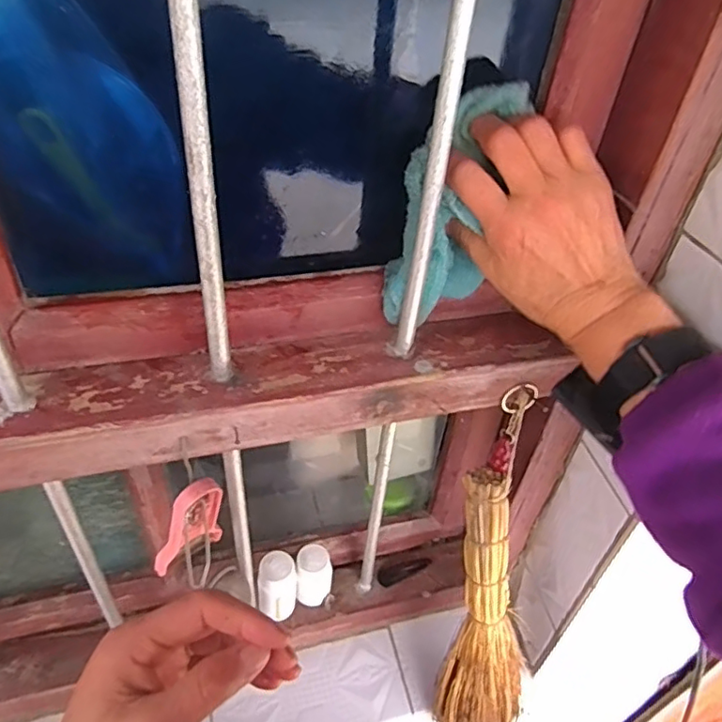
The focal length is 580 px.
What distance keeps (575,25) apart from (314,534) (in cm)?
52.5

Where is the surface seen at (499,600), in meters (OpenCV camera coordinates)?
(0.126, 0.219, 0.523)

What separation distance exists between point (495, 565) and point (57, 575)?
0.42 metres

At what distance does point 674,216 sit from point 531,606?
440 millimetres

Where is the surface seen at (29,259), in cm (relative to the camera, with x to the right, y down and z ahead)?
(-23.0, -7.0, 40.1)

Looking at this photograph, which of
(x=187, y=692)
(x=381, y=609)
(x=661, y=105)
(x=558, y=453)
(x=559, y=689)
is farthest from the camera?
(x=559, y=689)

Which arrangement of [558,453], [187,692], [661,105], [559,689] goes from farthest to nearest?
1. [559,689]
2. [558,453]
3. [661,105]
4. [187,692]

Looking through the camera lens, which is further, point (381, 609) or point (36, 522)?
point (381, 609)

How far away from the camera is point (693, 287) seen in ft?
1.21

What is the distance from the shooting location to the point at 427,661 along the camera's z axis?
629 millimetres

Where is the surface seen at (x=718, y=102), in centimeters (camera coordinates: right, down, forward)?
(20.0, -14.4, 32.2)

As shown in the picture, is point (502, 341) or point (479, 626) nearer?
point (502, 341)

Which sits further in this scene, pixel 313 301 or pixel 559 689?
pixel 559 689

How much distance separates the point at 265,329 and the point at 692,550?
285 mm

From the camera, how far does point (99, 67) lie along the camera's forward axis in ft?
1.16

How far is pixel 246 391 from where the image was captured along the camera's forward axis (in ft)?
1.25

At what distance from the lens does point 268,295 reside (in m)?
0.40

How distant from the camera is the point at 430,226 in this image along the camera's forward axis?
0.35 metres

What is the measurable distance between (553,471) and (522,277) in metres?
0.26

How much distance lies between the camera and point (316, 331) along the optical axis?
1.386ft

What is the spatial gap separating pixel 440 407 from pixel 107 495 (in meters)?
0.31

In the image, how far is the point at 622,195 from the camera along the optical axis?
0.37 metres

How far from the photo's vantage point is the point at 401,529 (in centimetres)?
66.2
